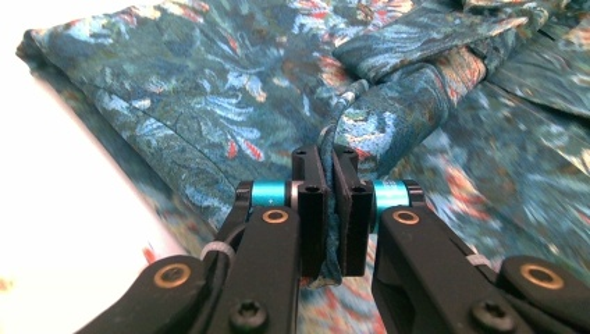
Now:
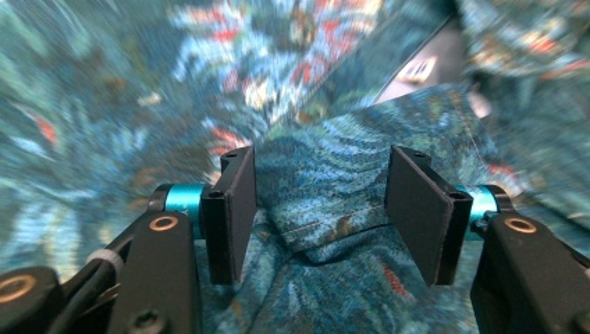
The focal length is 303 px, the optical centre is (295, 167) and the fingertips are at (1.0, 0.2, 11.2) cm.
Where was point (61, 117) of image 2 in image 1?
[238, 39]
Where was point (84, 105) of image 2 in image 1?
[247, 37]
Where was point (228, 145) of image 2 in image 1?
[329, 63]
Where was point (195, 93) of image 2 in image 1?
[306, 41]
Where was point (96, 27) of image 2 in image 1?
[252, 3]
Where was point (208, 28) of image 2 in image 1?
[308, 10]
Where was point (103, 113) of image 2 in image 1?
[257, 43]
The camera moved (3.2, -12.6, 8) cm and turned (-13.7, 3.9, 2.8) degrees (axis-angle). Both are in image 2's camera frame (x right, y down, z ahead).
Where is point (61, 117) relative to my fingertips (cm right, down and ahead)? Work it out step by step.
Match in image 1: (238, 39)
Lens distortion: small
With the camera's turn undone = (238, 39) rotated by (13.7, -3.9, -2.8) degrees = (197, -57)
Parallax in y = -57 − 117 = -174 px
Pixels from centre = -57 − 167 = -224 px
Depth = (focal length × move down − pixels from centre × move ahead) ÷ parallax = (303 × (-12.6) − (-224) × 8) ÷ (-174) = (-3817.8 − (-1792)) ÷ (-174) = -2025.8 ÷ (-174) = 11.6 cm
Right of the camera = (x − centre x) × depth ÷ focal length = (61 − 295) × 11.6 ÷ 303 = -9.0 cm
Down from the camera = (y − centre y) × depth ÷ focal length = (117 − 167) × 11.6 ÷ 303 = -1.9 cm
Offset = (right, down, depth) − fingertips = (-9.0, -1.9, 11.6) − (1.0, 0.2, 11.2) = (-10.0, -2.1, 0.4) cm
If I closed now, would that point be between the fingertips? no
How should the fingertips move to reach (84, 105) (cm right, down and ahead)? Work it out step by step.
Match in image 1: (247, 37)
Lens distortion: small
With the camera's turn undone = (247, 37) rotated by (13.7, -3.9, -2.8) degrees = (207, -60)
Parallax in y = -60 − 105 = -165 px
Pixels from centre = -60 − 167 = -227 px
Depth = (focal length × move down − pixels from centre × move ahead) ÷ parallax = (303 × (-12.6) − (-227) × 8) ÷ (-165) = (-3817.8 − (-1816)) ÷ (-165) = -2001.8 ÷ (-165) = 12.1 cm
Right of the camera = (x − centre x) × depth ÷ focal length = (84 − 295) × 12.1 ÷ 303 = -8.4 cm
Down from the camera = (y − centre y) × depth ÷ focal length = (105 − 167) × 12.1 ÷ 303 = -2.5 cm
Offset = (right, down, depth) − fingertips = (-8.4, -2.5, 12.1) − (1.0, 0.2, 11.2) = (-9.4, -2.7, 0.9) cm
If I closed now, would that point be between the fingertips? no
